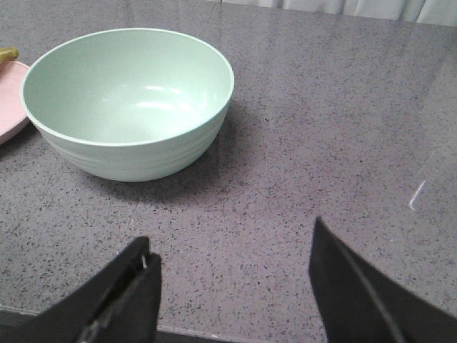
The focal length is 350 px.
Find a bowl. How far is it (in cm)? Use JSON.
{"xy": [129, 101], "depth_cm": 43.4}
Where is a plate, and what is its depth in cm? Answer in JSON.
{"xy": [13, 117], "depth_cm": 42.6}
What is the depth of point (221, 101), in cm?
36.4
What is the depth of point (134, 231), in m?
0.332
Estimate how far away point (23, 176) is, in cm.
37.1
